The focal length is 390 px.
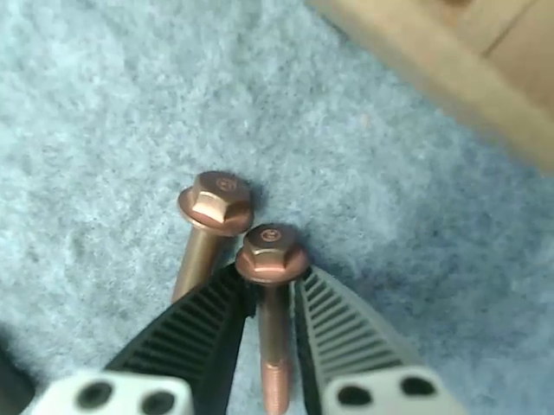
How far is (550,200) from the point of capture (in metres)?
0.104

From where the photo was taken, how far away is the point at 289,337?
0.403ft

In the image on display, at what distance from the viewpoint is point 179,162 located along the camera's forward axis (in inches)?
4.13

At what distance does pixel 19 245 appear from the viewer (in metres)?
0.119

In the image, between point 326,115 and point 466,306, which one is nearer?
point 326,115

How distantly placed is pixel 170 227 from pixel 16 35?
0.061 metres

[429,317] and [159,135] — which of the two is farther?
[429,317]

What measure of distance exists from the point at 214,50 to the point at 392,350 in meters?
0.079

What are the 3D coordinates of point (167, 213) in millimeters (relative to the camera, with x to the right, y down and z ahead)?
(-31, 2, 112)

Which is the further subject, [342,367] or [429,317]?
[429,317]

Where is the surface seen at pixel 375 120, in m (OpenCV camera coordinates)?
(0.025, -0.021, 0.098)

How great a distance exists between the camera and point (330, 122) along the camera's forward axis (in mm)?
98

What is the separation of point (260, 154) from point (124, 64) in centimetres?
4.0

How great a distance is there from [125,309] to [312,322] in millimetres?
66

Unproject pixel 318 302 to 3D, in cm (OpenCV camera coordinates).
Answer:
(1.1, 2.5, 10.2)

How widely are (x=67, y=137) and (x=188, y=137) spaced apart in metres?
0.032

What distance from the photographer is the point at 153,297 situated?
0.410 ft

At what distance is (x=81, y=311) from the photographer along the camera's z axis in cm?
12.9

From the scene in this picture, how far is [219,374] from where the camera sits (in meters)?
0.091

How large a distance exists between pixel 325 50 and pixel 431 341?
0.095 metres

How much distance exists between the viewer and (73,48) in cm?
9.4
